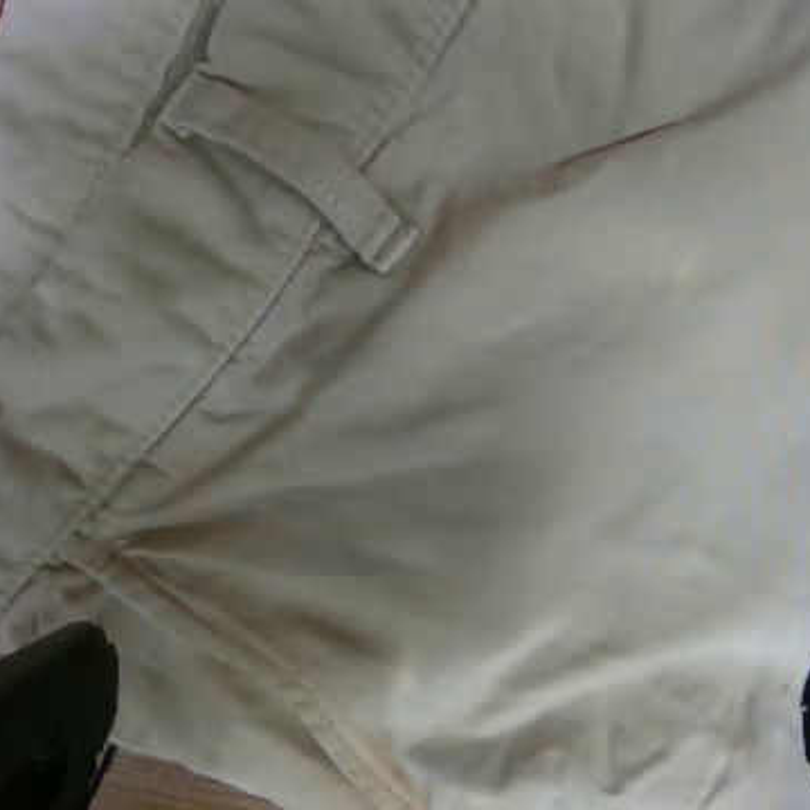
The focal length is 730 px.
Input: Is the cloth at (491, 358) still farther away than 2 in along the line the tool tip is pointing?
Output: yes
